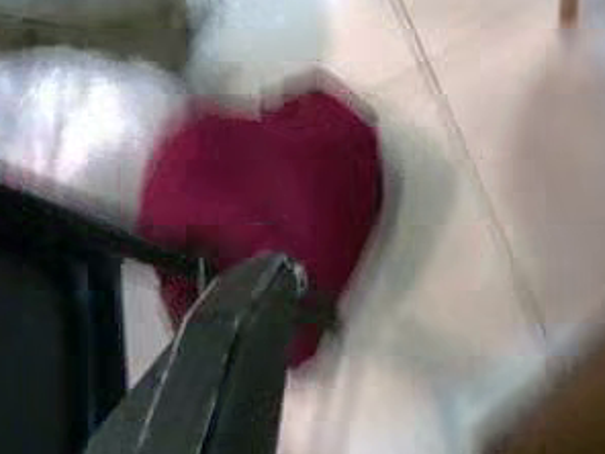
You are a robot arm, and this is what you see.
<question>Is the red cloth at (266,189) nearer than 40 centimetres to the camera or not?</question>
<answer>no</answer>
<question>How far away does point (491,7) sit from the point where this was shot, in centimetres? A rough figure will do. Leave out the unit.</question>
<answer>100</answer>
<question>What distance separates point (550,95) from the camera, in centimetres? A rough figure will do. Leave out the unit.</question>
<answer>91</answer>
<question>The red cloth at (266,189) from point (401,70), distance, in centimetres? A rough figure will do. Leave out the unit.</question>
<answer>27</answer>
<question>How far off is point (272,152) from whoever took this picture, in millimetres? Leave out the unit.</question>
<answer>907</answer>
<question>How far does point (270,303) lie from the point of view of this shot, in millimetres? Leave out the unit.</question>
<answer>99</answer>
